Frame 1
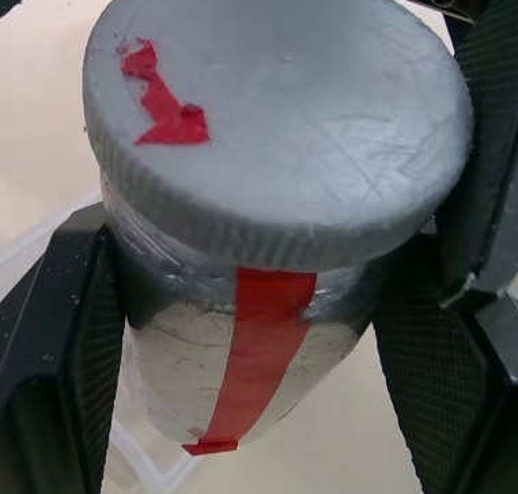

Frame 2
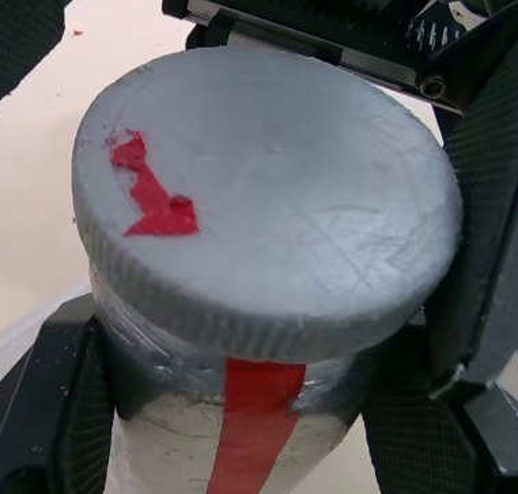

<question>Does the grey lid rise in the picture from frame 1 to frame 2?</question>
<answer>no</answer>
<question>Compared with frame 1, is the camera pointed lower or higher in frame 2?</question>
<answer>higher</answer>
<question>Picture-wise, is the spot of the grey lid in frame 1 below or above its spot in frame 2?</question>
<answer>above</answer>
